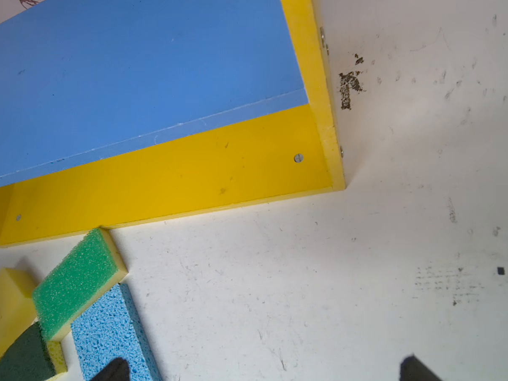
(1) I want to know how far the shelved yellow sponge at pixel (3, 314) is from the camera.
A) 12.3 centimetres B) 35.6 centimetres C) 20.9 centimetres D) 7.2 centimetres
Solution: B) 35.6 centimetres
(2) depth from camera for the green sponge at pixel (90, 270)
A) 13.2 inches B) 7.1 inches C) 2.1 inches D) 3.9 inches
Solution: A) 13.2 inches
